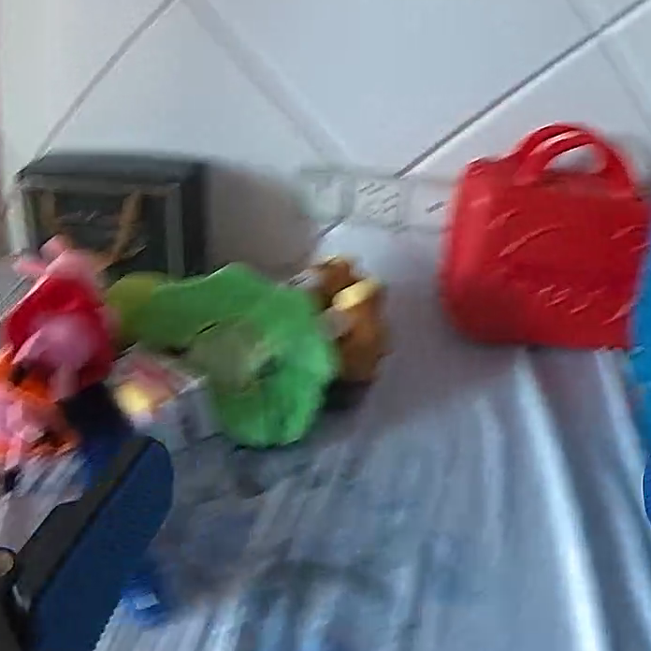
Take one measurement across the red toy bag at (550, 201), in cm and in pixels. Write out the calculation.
Physical span ~ 30.8 cm
Opposite edges: (536, 347), (559, 122)
Span in pixels = sqrt((559 - 536)**2 + (347 - 122)**2) = 226 px
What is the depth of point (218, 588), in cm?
40.6
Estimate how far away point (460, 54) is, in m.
0.762
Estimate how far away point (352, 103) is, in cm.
79.3
